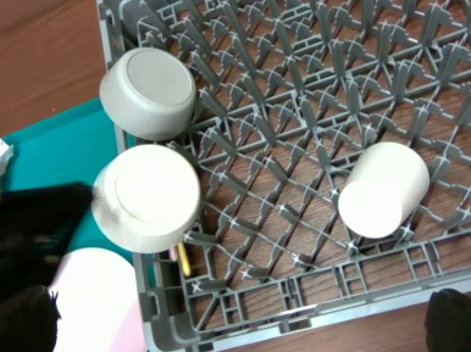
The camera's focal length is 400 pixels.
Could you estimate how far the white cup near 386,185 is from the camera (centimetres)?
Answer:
34.2
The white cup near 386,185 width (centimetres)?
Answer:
6.5
